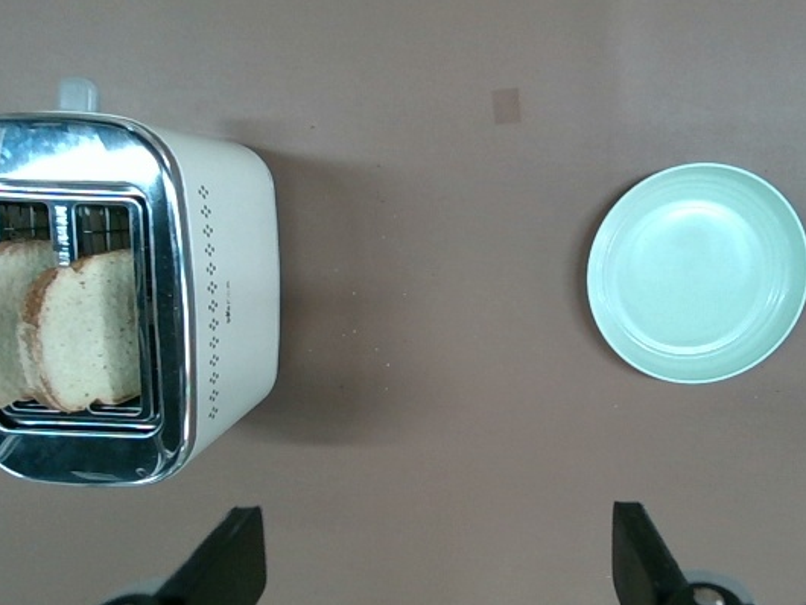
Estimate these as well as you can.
Two boxes are each made to snugly fit one item, the mint-green plate at (698, 269) or the toasted slice at (76, 330). Which box is made for the toasted slice at (76, 330), the bigger box or the smaller box? Answer: the smaller box
Scanning this photo from top to bottom, which of the toasted slice at (76, 330) or the toaster at (90, 183) do you reach last? Answer: the toasted slice
As a diptych made by cutting this image in two, which panel omits the mint-green plate at (698, 269), left or right? Answer: left
If this photo were turned upside down, which would then appear higher in it: the toasted slice at (76, 330) or the toaster at (90, 183)? Answer: the toasted slice
If a sorter got both items wrong, which would it have put in the 'small' bin: the toasted slice at (76, 330) or the mint-green plate at (698, 269)? Answer: the mint-green plate
